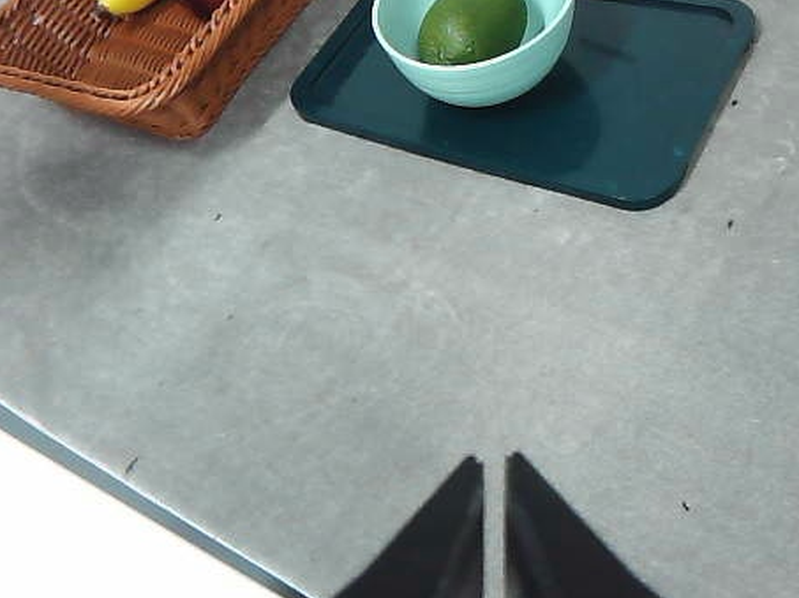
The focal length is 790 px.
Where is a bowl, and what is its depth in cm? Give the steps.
Location: (496, 80)
Opposite edges: (371, 17), (572, 17)
Span in the image = 572 - 371 = 201 px
Real span ≈ 11.2 cm
Depth = focal length × real span / span in the image = 790 × 11.2 / 201 = 44.0 cm
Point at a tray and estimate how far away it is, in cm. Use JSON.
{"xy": [653, 117], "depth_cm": 45.4}
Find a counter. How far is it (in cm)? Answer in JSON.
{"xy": [441, 328], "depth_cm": 41.2}
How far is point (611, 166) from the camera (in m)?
0.441
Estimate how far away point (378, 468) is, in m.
0.377
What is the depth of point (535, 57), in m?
0.433
